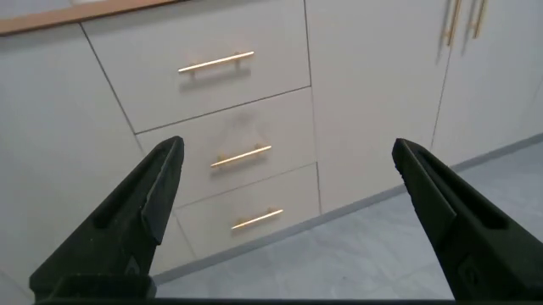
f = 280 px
Depth to the surface at x=25, y=178, please. -> Roughly 0.566 metres from the viewpoint.
Camera-to-surface at x=62, y=111 range? -> I'd estimate 0.524 metres.
For the surface at x=493, y=192 and the surface at x=192, y=219, which is farther from the camera? -> The surface at x=493, y=192 is farther.
Which lies at the greater depth: the surface at x=523, y=119 or the surface at x=188, y=216? -> The surface at x=523, y=119 is the more distant one.
So how far away from us is the surface at x=427, y=35 in this picture? -> About 0.736 metres.
Estimate the true distance between the surface at x=493, y=192 and the surface at x=188, y=216. -> I get 1.107 metres.
